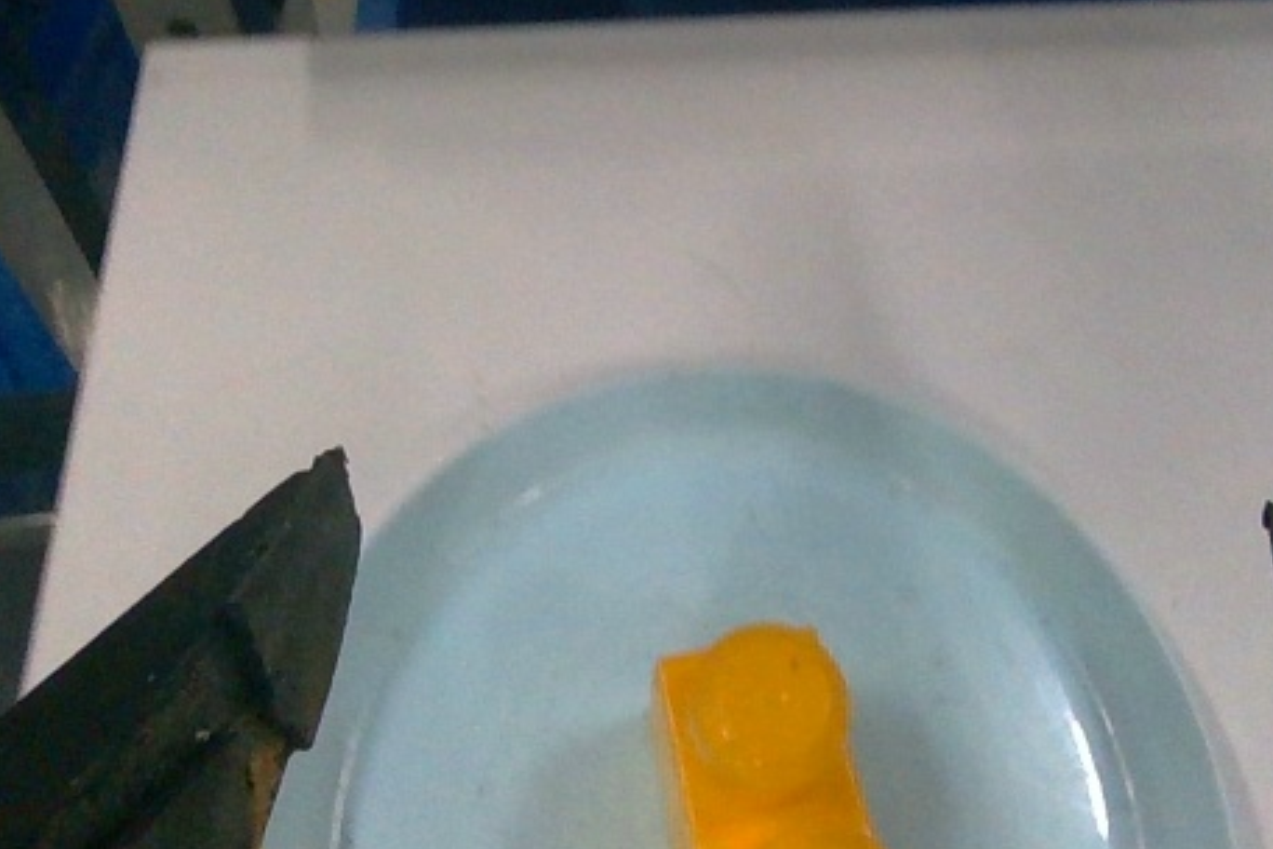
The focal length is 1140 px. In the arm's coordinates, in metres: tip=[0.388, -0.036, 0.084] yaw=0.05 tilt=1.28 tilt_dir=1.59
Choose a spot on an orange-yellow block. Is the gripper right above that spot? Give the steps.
Orange-yellow block: pixel (749, 710)
Spot straight below the gripper: (725, 843)
Gap right in the image ≈ 0.003 m
Gap up in the image ≈ 0.017 m
Image right, in the arm's axes = (cos(yaw), sin(yaw)) = (cos(0.05), sin(0.05)) = (0.999, 0.050)
Image up, in the arm's axes = (-sin(yaw), cos(yaw)) = (-0.050, 0.999)
Move = gap right × image right + gap up × image up = 0.003 × (0.999, 0.050) + 0.017 × (-0.050, 0.999) = (0.002, 0.017) m
Target = tip + move = (0.388, -0.036) + (0.002, 0.017) = (0.390, -0.019) m
Distance to move = √(0.002² + 0.017²) = 0.017 m
Lined up (within 0.02 m)? 0.017 < 0.02, so yes
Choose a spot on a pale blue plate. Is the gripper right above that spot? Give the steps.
Pale blue plate: pixel (663, 512)
Spot straight below the gripper: (725, 843)
Gap right in the image ≈ -0.009 m
Gap up in the image ≈ 0.081 m
Image right, in the arm's axes = (cos(yaw), sin(yaw)) = (cos(0.05), sin(0.05)) = (0.999, 0.050)
Image up, in the arm's axes = (-sin(yaw), cos(yaw)) = (-0.050, 0.999)
Move = gap right × image right + gap up × image up = -0.009 × (0.999, 0.050) + 0.081 × (-0.050, 0.999) = (-0.013, 0.080) m
Target = tip + move = (0.388, -0.036) + (-0.013, 0.080) = (0.375, 0.044) m
Distance to move = √((-0.013)² + 0.080²) = 0.081 m
Lined up (within 0.02 m)? 0.081 ≥ 0.02, so no
